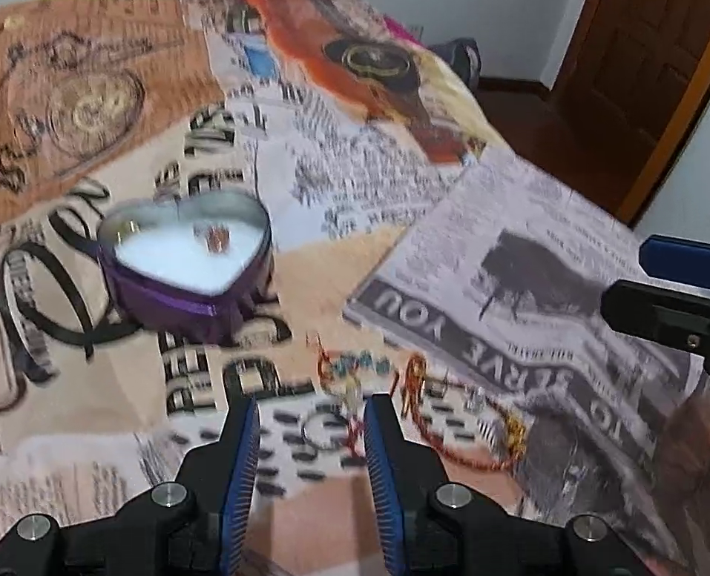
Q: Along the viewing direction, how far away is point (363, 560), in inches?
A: about 6in
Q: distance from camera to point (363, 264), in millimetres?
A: about 283mm
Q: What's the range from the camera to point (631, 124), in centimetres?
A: about 163cm
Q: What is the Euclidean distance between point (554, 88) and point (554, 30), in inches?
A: about 12in
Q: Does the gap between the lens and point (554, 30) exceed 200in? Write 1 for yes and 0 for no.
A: 0
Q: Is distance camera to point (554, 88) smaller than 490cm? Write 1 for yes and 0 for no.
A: 1
